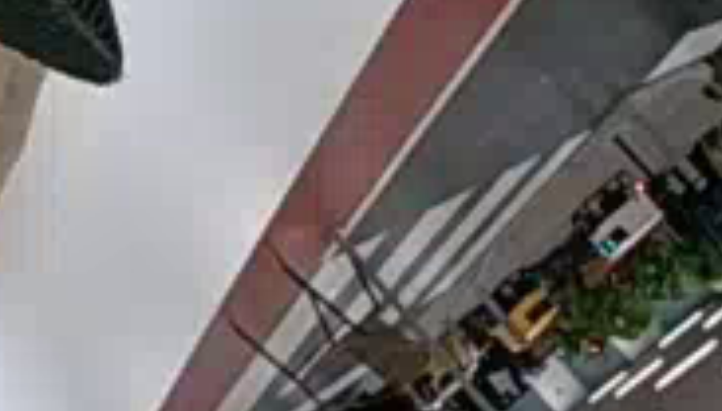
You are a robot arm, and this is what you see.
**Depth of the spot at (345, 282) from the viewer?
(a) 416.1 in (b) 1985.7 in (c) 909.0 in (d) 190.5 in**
d

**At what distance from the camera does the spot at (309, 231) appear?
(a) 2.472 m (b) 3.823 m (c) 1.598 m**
b

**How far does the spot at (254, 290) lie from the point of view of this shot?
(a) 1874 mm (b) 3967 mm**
b

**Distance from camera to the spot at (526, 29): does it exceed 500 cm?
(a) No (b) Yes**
a

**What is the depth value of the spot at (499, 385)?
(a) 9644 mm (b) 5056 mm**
a

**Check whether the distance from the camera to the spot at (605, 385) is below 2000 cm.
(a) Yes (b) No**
a

